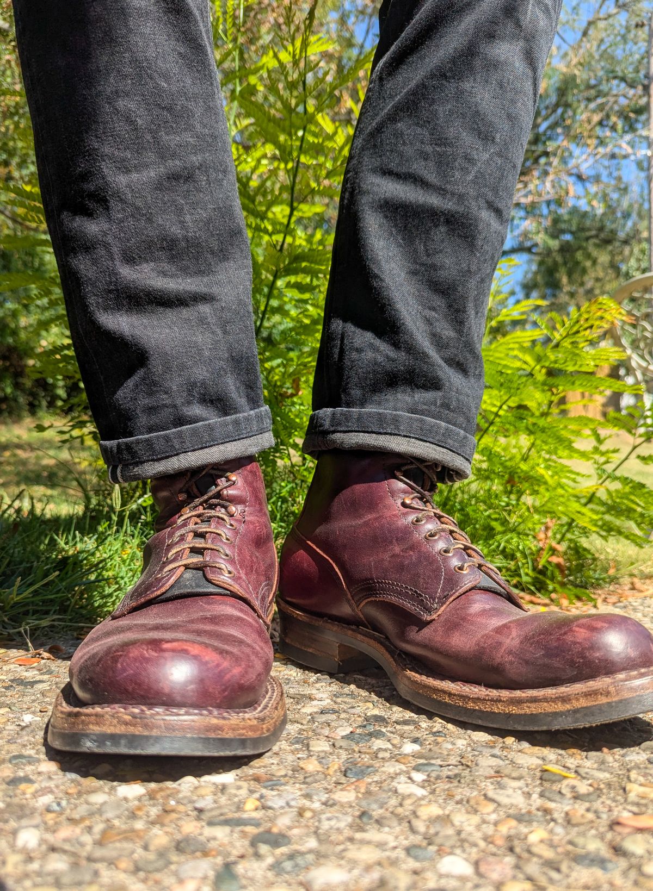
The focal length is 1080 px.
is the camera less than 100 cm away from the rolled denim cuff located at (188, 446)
yes
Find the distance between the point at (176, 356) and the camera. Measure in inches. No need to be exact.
25 in
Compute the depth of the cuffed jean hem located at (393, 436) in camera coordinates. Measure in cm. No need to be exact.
68 cm
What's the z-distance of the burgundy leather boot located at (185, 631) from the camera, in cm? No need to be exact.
59 cm
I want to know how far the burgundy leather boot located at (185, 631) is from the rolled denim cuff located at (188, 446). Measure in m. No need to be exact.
0.12 m
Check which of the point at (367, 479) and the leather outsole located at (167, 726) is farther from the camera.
the point at (367, 479)
